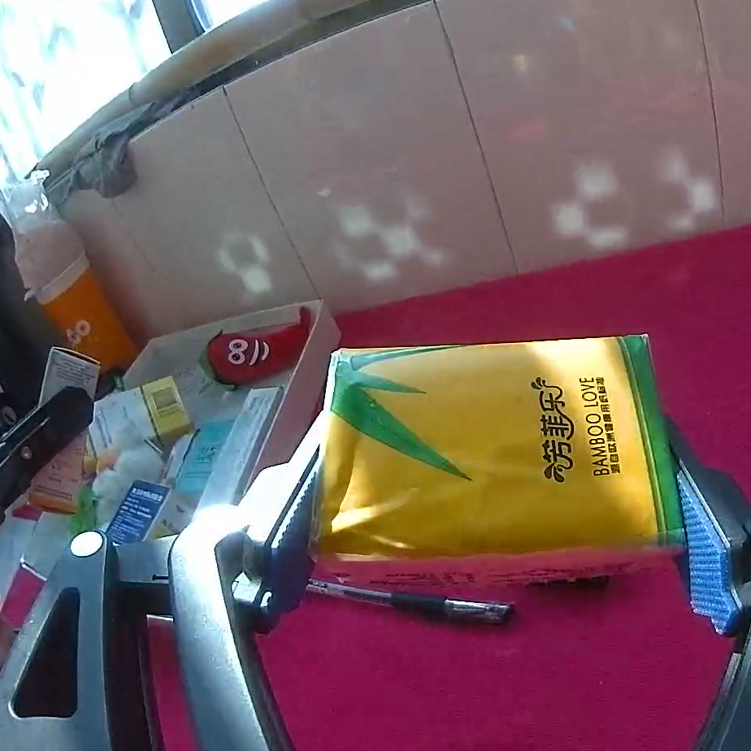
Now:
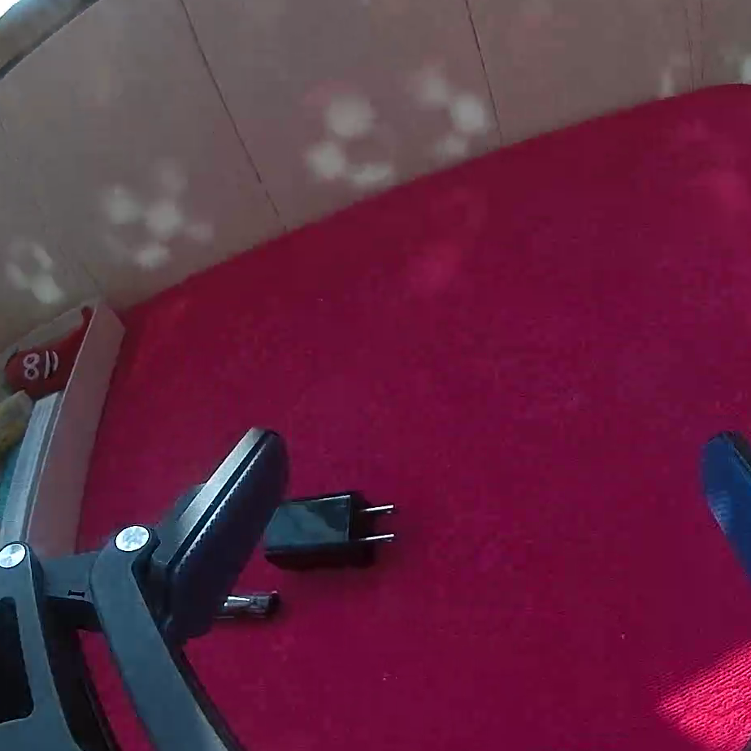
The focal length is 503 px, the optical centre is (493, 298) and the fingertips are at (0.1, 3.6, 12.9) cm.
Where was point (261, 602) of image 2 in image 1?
[499, 610]
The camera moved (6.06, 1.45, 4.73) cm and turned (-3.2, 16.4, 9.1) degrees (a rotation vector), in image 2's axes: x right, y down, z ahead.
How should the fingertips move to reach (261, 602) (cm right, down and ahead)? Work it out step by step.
In image 1: (499, 610)
Lens distortion: too large to triangulate
Estimated depth ≈ 16.3 cm
Right of the camera ≈ -9.6 cm
Down from the camera ≈ 12.6 cm
Offset = (right, down, depth) - fingertips = (-9.6, 12.6, 16.3) - (0.1, 3.6, 12.9) = (-9.7, 9.0, 3.4) cm
Would closing now pinch that exact spot? no
